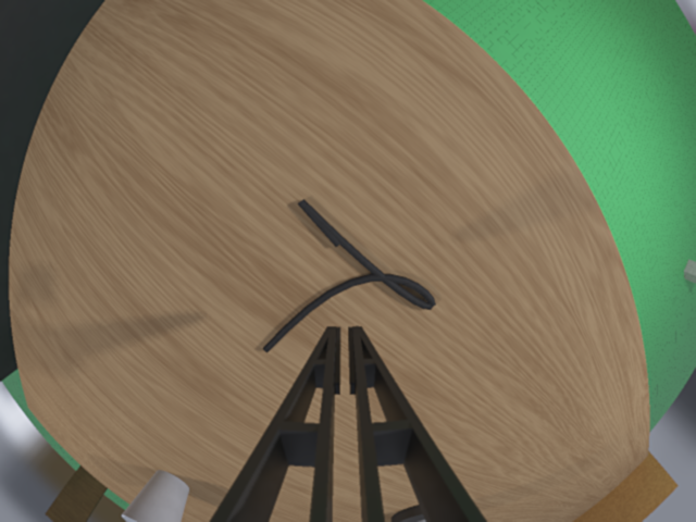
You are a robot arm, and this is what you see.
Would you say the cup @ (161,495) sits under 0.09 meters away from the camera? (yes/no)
no

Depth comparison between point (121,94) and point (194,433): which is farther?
point (194,433)

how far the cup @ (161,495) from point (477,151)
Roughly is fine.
0.50 meters

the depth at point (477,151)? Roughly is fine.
0.15 meters

